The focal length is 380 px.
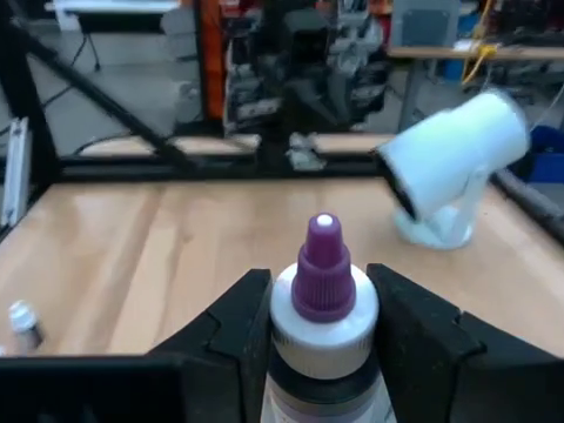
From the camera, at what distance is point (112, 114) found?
0.551 meters

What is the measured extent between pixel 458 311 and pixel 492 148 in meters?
0.412

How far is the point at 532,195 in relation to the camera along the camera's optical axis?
55.6 centimetres

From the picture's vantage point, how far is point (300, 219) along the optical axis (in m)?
0.537

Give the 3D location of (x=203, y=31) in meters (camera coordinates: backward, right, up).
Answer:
(-2.249, -0.462, 1.067)

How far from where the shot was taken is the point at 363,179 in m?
0.639

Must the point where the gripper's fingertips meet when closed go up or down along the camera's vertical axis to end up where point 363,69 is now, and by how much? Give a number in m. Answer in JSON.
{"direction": "up", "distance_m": 0.176}

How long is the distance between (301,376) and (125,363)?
6.4 cm

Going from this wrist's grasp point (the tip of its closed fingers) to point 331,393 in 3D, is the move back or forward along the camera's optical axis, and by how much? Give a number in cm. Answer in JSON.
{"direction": "back", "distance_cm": 1.9}

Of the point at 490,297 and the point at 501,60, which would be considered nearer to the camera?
the point at 490,297

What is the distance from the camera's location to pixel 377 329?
93 mm

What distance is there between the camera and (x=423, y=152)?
42.8 cm

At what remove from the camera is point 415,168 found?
424 mm

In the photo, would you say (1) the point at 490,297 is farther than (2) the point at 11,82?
No

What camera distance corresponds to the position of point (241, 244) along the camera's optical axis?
1.594 ft

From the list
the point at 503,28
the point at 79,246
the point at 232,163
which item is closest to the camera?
the point at 79,246

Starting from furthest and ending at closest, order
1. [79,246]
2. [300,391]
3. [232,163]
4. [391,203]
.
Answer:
[232,163]
[391,203]
[79,246]
[300,391]

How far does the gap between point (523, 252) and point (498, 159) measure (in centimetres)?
14.0

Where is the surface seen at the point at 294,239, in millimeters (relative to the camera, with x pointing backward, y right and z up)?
(-498, 16, -36)

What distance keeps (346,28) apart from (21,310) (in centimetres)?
194.9

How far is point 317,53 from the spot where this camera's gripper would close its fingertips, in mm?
354

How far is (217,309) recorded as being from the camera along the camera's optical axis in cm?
7.5

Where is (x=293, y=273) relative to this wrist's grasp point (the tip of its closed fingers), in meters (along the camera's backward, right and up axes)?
(0.013, -0.008, 0.003)

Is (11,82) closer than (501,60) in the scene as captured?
Yes

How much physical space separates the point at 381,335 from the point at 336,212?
0.465 m

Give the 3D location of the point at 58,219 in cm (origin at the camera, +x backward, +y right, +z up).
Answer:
(-52.3, -30.9, -1.1)

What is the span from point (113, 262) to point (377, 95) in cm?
36.9
